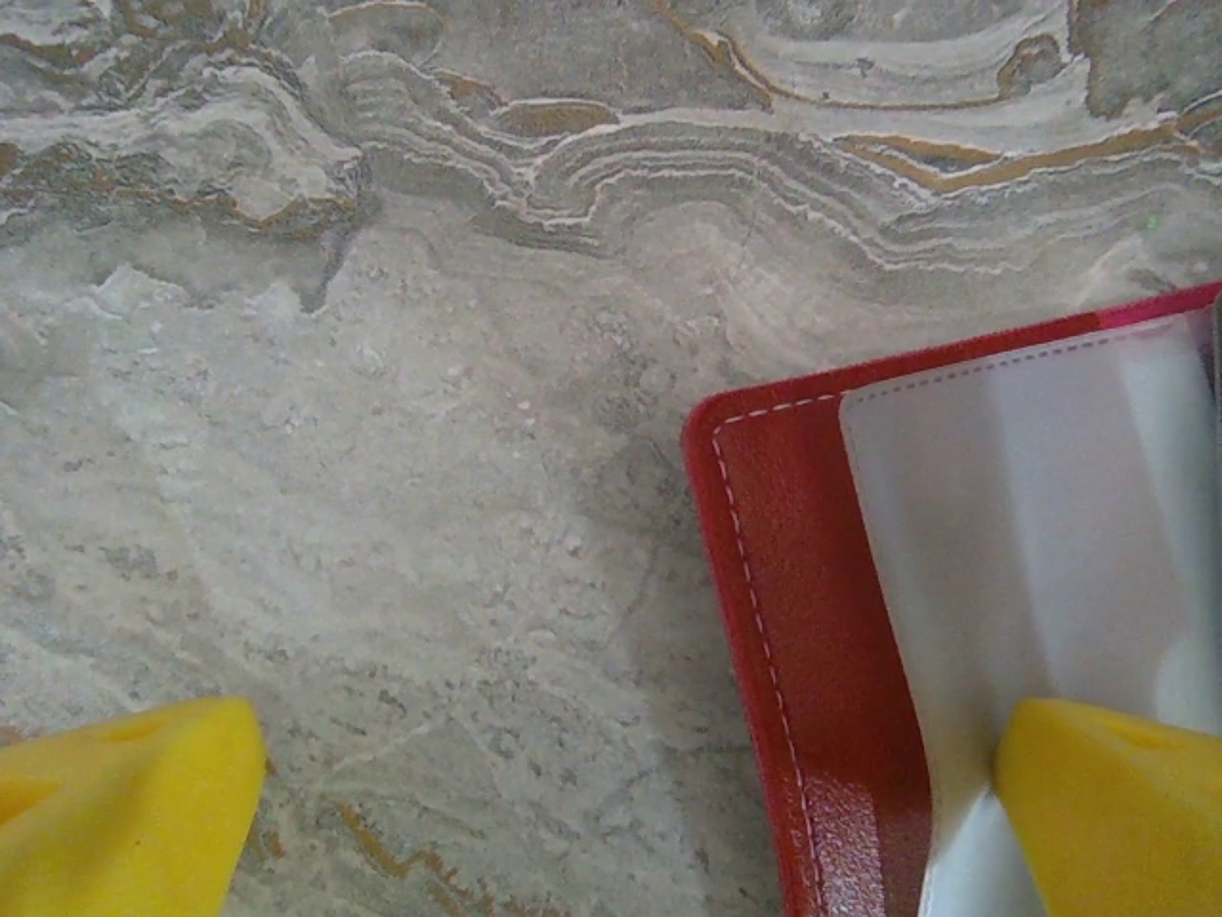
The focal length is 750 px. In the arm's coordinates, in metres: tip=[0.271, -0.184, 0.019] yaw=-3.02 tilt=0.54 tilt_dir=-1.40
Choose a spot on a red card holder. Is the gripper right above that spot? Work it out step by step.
Red card holder: pixel (804, 610)
Spot straight below the gripper: (632, 729)
Gap right in the image ~ 0.020 m
Gap up in the image ~ 0.017 m
Image right, in the arm's axes = (cos(yaw), sin(yaw)) = (cos(-3.02), sin(-3.02)) = (-0.993, -0.121)
Image up, in the arm's axes = (-sin(yaw), cos(yaw)) = (0.121, -0.993)
Move = gap right * image right + gap up * image up = 0.020 * (-0.993, -0.121) + 0.017 * (0.121, -0.993) = (-0.018, -0.019) m
New position = tip + move = (0.271, -0.184) + (-0.018, -0.019) = (0.253, -0.203) m
Distance to move = sqrt((-0.018)**2 + (-0.019)**2) = 0.026 m
Lined up (within 0.02 m)? 0.026 >= 0.02, so no
